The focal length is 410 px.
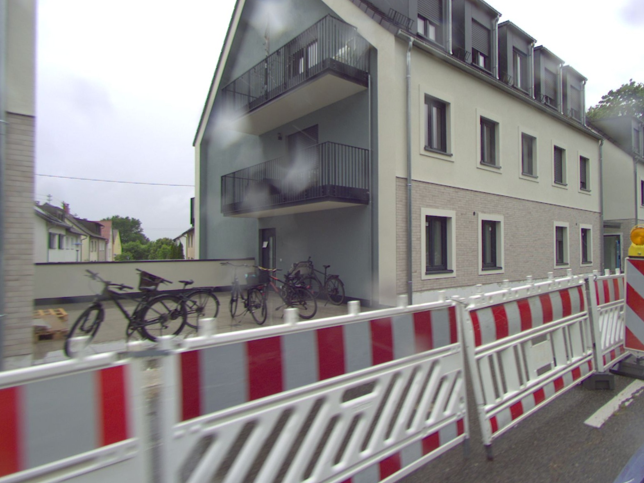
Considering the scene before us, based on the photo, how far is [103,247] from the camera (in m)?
71.8

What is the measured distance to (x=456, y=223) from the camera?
406 inches

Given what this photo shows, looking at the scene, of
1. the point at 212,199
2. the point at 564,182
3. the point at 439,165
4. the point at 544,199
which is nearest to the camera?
the point at 439,165

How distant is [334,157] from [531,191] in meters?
6.74

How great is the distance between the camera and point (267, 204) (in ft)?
37.6

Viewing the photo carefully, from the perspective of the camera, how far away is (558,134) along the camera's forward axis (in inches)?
566

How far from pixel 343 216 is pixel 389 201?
203 cm

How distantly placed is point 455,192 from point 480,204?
4.10ft

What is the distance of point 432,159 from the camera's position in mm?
9781

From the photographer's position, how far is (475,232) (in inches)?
429

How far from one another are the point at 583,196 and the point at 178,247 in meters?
39.2

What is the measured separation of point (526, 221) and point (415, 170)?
18.2 feet

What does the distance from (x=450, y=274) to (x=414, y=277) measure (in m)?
1.34

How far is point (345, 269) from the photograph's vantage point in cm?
1089

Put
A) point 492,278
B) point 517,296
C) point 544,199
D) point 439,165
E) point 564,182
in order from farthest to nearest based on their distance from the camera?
point 564,182, point 544,199, point 517,296, point 492,278, point 439,165

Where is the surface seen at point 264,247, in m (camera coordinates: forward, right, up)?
(14.58, -2.05, -0.19)

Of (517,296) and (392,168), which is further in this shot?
(517,296)

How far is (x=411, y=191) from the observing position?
9.06 m

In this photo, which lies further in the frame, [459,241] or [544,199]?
[544,199]

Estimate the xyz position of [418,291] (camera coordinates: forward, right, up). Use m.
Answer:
(9.34, 2.24, -1.12)

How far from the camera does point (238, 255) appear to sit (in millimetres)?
15826

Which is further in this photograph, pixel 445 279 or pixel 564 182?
pixel 564 182

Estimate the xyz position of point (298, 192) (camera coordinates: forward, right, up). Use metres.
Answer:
(10.31, -0.58, 1.19)
